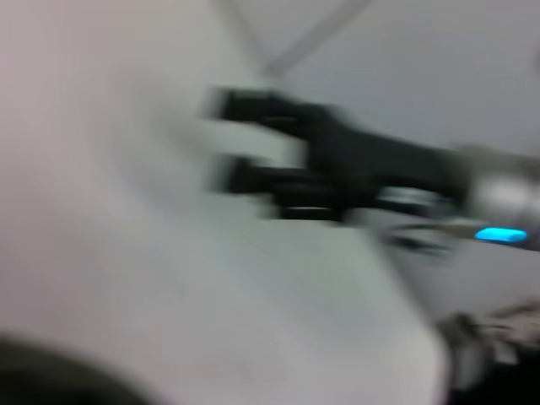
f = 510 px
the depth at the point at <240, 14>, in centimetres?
64.6
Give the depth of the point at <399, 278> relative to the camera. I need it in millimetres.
692
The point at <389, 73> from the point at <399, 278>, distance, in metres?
0.270
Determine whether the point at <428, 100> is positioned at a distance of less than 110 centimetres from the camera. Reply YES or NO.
YES
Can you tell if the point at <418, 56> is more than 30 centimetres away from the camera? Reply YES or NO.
YES
